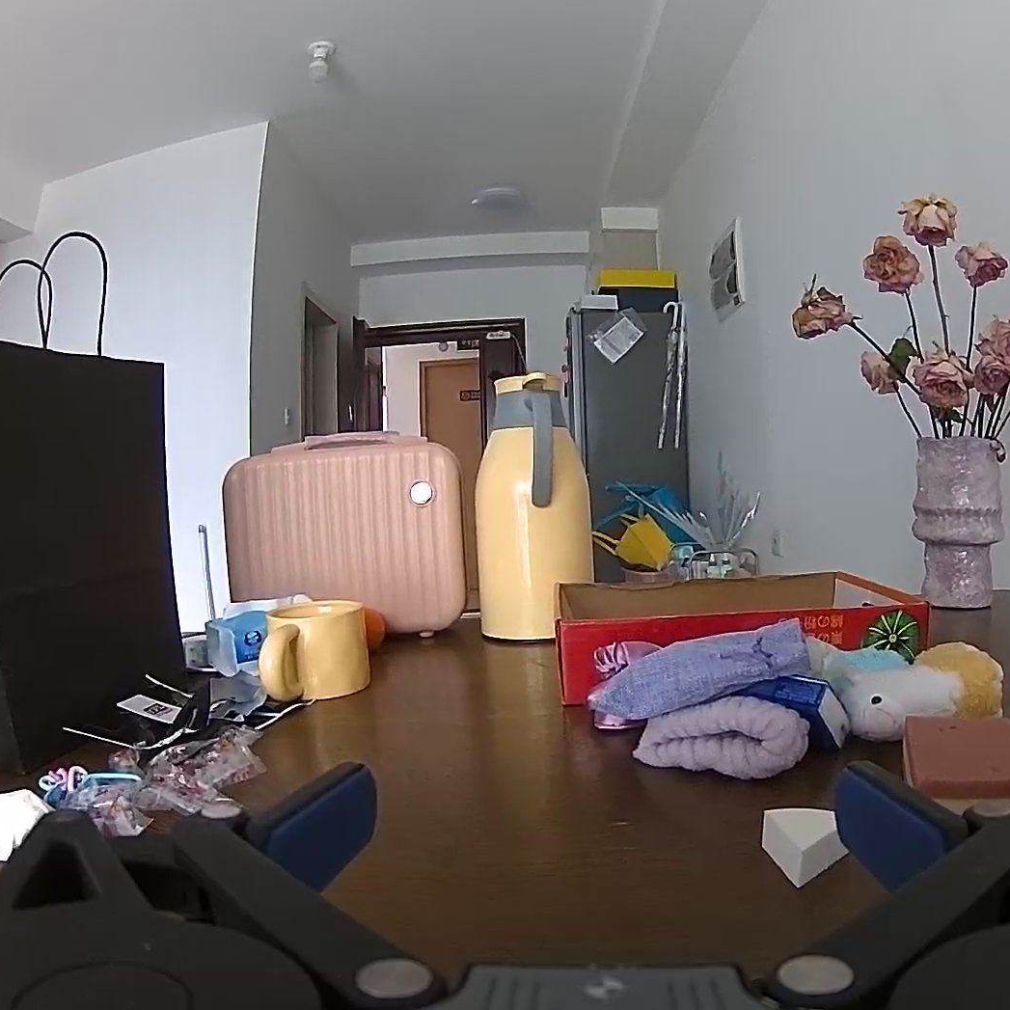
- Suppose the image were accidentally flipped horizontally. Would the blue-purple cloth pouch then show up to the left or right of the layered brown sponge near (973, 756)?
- right
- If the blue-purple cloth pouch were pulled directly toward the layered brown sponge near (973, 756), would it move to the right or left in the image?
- right
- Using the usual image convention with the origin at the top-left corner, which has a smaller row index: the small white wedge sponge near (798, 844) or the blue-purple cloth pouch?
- the blue-purple cloth pouch
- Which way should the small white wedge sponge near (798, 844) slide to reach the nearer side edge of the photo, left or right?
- right
